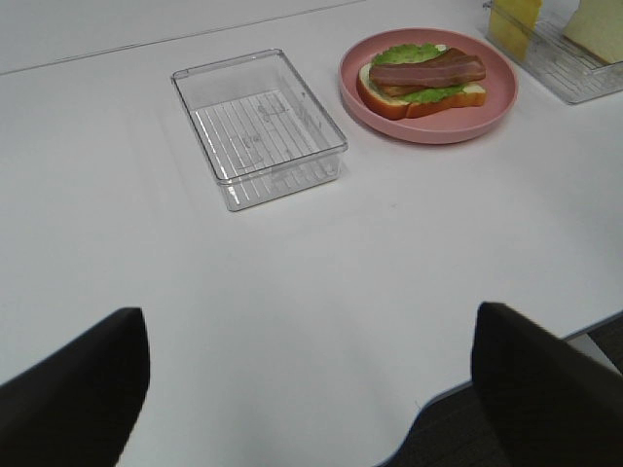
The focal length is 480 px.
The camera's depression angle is 52 deg.
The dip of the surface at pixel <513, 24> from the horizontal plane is 85 deg.
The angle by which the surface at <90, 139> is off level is 0 deg.
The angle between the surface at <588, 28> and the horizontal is 89 deg.
